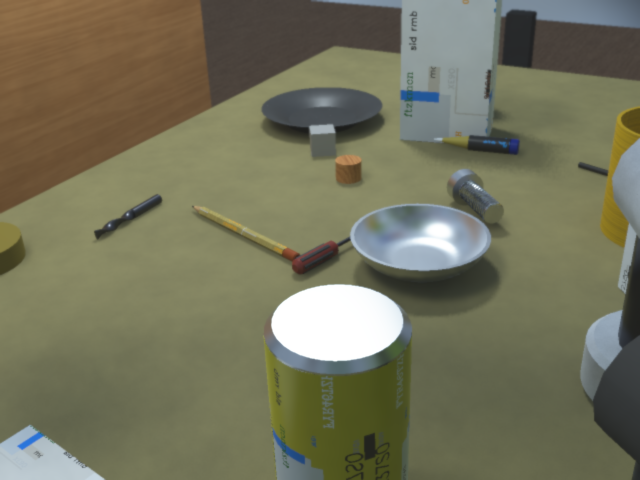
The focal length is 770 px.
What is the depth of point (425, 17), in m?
0.784
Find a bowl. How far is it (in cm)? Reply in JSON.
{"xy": [420, 241], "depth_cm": 64.3}
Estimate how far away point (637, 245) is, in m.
0.429
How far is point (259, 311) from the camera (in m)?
0.567
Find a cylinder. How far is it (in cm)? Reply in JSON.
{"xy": [348, 169], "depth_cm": 75.1}
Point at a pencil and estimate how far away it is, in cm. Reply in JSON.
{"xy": [247, 233], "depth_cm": 66.0}
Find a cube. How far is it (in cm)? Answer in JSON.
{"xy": [322, 140], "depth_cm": 81.4}
